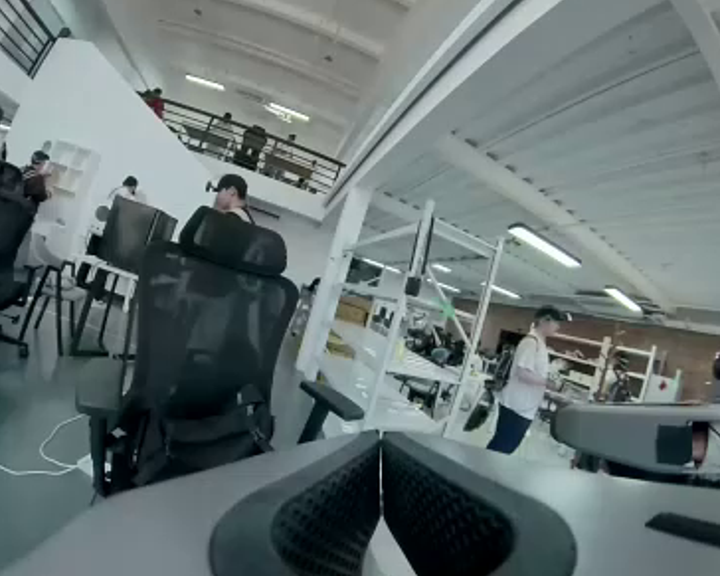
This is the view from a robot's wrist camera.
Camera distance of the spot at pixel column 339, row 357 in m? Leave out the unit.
3.73
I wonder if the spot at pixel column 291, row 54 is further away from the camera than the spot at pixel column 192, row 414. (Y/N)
Y
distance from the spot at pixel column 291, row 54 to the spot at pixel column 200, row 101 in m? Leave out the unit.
2.72
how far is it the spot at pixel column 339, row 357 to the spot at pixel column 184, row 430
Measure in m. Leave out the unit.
3.11
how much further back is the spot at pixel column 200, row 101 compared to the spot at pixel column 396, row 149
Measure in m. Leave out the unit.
3.95
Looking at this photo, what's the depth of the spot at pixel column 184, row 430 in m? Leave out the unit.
0.66
